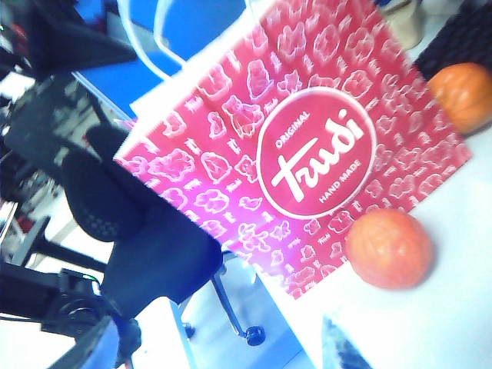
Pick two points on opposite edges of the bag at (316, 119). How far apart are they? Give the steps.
Real span ≈ 23.7 cm
Edges: (195, 222), (400, 50)
Span in pixels = √((400 - 195)² + (222 - 50)²) = 268 px
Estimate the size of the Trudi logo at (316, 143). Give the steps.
Real span ≈ 13.0 cm
Edges: (306, 218), (324, 87)
Span in pixels = √((324 - 306)² + (218 - 87)²) = 132 px
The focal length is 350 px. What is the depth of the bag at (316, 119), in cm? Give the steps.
Depth = focal length · real span / span in pixels = 350 · 23.7 / 268 = 31.0 cm
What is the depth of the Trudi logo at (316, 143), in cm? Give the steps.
Depth = focal length · real span / span in pixels = 350 · 13.0 / 132 = 34.5 cm
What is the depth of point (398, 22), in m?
0.56
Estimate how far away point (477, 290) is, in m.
0.30
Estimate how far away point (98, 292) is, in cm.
48.6
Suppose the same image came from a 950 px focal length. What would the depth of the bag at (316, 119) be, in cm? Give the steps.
Depth = focal length · real span / span in pixels = 950 · 23.7 / 268 = 84.0 cm
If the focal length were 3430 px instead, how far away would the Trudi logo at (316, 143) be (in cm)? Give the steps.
Depth = focal length · real span / span in pixels = 3430 · 13.0 / 132 = 337.8 cm
